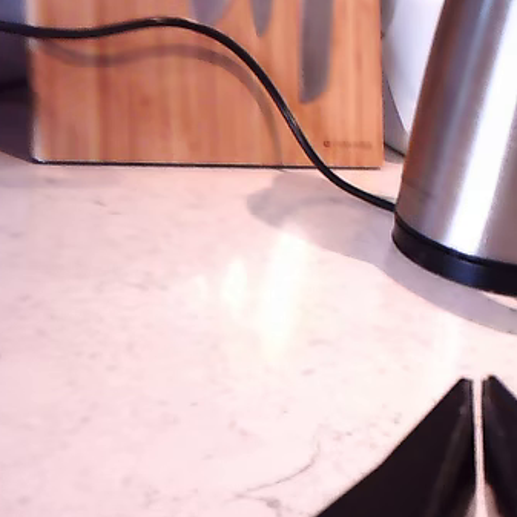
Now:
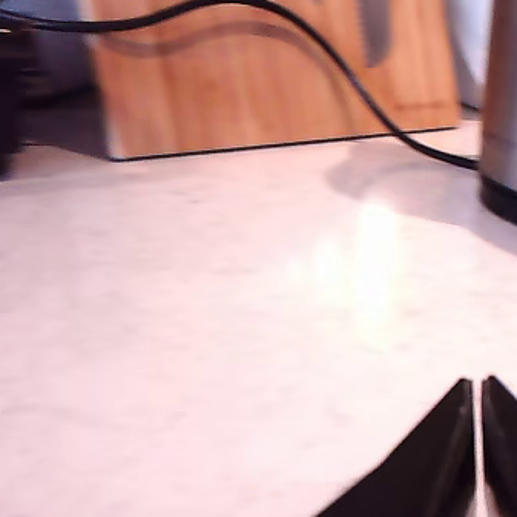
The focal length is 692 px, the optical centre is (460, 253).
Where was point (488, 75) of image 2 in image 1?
[415, 127]
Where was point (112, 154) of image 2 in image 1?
[35, 155]
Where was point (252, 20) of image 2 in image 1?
[196, 45]
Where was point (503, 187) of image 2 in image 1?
[417, 233]
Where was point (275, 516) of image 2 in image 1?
[174, 511]
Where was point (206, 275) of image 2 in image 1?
[123, 286]
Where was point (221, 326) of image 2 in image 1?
[135, 336]
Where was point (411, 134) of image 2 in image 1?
[335, 170]
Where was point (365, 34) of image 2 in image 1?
[304, 72]
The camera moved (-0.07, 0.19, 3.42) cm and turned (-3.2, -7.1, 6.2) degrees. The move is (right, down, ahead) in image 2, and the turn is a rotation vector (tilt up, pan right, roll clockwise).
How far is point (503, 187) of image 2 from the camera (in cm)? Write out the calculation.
Match in image 1: (417, 233)
Lens distortion: small
Corrected for the turn = (417, 233) rotated by (3.2, 7.1, -6.2) degrees = (499, 194)
Shift in y = 194 - 187 = 7 px, too small to triangulate
Depth by eye: about 41.4 cm
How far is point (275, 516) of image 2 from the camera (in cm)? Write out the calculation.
Match in image 1: (174, 511)
Lens distortion: small
Corrected for the turn = (174, 511) rotated by (3.2, 7.1, -6.2) degrees = (300, 482)
Shift in y = 482 - 516 = -34 px
Pixels from centre = 482 - 253 = 229 px
Depth = (focal length * move down - pixels from centre * move ahead) / shift = (692 * 0.19 - 229 * 3.42) / (-34) = (131.48 - 783.18) / (-34) = -651.7 / (-34) = 19.2 cm
